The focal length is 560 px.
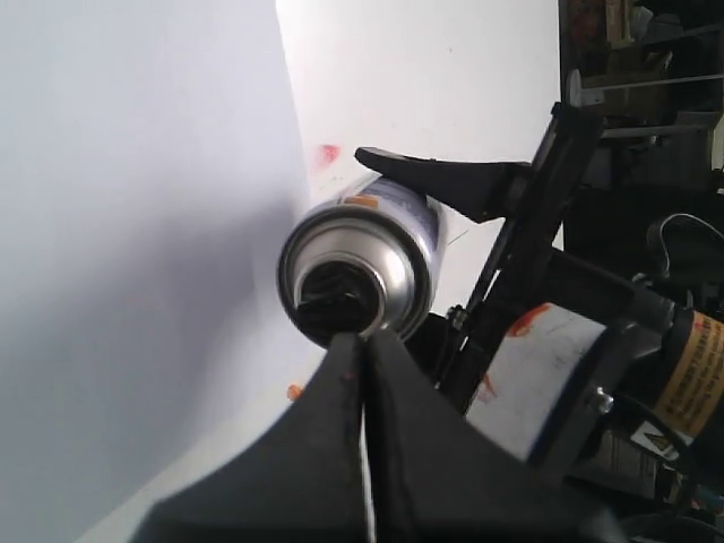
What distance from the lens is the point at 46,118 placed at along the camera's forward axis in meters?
0.216

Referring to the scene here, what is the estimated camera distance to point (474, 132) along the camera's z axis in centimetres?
51.6

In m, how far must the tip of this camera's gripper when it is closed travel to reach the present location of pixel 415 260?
0.065

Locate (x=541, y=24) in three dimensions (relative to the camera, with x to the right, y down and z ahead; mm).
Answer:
(207, -254, 642)

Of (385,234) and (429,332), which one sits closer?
(385,234)

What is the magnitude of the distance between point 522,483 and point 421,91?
404 mm

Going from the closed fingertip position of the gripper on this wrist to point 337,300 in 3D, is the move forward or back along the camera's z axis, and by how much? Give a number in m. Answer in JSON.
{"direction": "forward", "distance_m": 0.043}

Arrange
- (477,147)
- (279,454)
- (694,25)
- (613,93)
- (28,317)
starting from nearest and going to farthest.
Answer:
(279,454), (28,317), (477,147), (694,25), (613,93)

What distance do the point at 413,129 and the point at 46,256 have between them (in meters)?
0.283

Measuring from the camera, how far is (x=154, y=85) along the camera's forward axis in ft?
0.828

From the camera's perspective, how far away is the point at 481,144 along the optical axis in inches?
20.91

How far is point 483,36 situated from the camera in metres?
0.521

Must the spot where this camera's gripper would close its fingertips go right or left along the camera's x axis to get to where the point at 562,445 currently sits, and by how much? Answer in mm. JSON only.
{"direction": "right", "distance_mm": 57}

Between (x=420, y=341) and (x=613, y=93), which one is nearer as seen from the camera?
(x=420, y=341)

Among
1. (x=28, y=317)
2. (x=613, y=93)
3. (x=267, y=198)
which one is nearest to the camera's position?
(x=28, y=317)

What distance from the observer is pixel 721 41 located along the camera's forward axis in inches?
117.67

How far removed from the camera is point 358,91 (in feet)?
1.220

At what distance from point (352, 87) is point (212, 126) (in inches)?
4.71

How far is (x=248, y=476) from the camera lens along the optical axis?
0.208 feet

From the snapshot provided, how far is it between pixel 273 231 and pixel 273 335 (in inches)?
2.36

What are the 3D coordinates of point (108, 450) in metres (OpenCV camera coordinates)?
(-0.109, 0.088, 0.243)

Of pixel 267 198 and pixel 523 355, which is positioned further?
pixel 267 198

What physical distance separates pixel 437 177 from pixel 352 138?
154mm

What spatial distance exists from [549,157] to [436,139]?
0.848ft

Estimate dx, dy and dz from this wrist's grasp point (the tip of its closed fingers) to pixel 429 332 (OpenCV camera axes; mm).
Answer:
(27, 4, 110)

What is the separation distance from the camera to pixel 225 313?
0.291 metres

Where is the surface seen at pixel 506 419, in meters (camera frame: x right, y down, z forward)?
(0.045, 0.053, 0.171)
